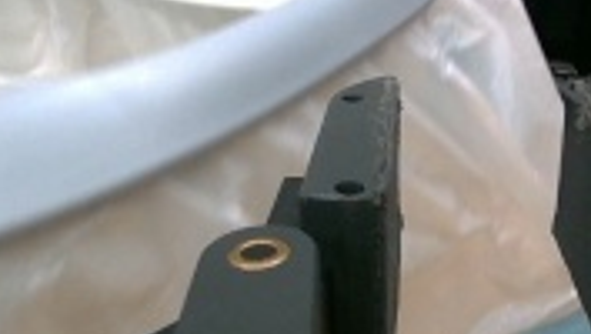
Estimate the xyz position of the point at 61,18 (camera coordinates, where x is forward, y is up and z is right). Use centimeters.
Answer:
(25.9, 5.1, -7.8)

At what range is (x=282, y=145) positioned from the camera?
163 millimetres

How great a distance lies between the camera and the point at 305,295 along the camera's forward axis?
0.07m

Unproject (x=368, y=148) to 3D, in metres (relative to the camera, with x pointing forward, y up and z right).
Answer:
(0.086, 0.002, 0.009)

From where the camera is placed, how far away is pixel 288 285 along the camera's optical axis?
6.8cm

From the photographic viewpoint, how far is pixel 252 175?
161mm

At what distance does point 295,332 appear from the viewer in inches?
2.47

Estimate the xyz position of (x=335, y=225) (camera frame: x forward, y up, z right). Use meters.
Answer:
(0.077, -0.006, 0.004)

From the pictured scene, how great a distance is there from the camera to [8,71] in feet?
0.87

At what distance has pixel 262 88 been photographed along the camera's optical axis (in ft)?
0.50

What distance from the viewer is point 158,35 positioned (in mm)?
235

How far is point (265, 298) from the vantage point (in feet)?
0.22
